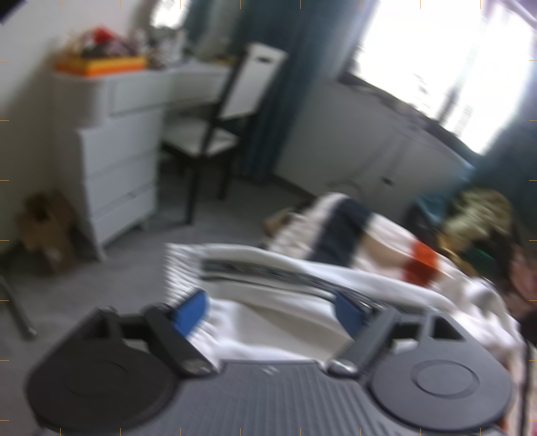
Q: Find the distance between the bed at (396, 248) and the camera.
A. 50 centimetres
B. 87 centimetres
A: A. 50 centimetres
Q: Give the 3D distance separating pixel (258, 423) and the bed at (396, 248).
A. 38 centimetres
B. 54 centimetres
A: B. 54 centimetres
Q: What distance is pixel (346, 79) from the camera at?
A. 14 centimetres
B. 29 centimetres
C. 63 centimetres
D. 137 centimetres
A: D. 137 centimetres
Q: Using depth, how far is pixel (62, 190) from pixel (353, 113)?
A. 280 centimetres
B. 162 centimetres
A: B. 162 centimetres
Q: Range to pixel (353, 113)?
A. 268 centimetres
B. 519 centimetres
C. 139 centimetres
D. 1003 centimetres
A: C. 139 centimetres
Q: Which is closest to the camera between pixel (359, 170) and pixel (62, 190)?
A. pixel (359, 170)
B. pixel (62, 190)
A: B. pixel (62, 190)
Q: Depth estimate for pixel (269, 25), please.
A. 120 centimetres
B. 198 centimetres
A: A. 120 centimetres
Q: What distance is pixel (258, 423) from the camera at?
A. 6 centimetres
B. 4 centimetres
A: B. 4 centimetres
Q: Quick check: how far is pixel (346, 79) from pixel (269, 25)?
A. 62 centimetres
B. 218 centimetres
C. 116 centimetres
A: A. 62 centimetres
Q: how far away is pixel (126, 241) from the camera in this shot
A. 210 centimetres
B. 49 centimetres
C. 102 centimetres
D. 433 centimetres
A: C. 102 centimetres
